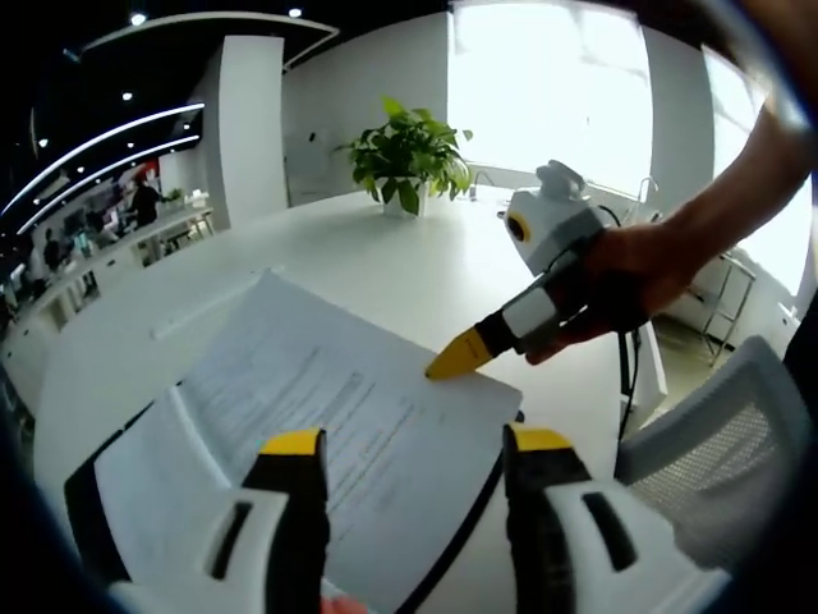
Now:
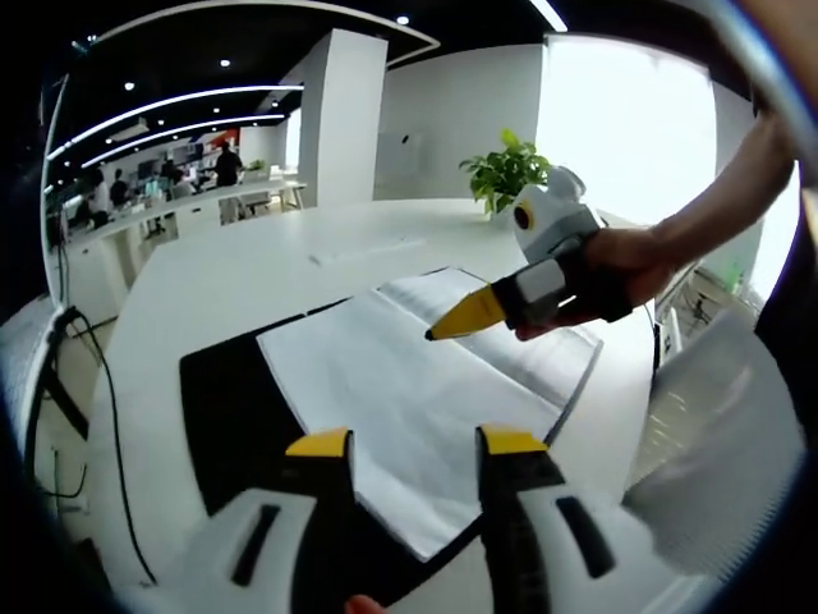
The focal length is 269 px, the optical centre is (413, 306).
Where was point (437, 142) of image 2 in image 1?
[346, 134]
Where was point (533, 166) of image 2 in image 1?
[426, 136]
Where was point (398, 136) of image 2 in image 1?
[304, 135]
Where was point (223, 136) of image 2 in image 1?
[142, 169]
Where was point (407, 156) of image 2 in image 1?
[316, 154]
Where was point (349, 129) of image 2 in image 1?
[251, 139]
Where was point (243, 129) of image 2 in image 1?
[162, 158]
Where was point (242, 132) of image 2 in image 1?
[161, 161]
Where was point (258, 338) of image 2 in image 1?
[92, 463]
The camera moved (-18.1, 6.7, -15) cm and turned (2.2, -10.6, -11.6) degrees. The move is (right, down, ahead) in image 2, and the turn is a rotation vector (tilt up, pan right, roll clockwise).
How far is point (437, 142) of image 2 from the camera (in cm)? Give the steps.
Same point in image 1: (346, 134)
Lens distortion: too large to triangulate
Depth ≈ 282.5 cm
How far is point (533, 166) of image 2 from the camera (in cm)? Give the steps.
Same point in image 1: (426, 136)
Lens distortion: too large to triangulate
Depth ≈ 79.3 cm
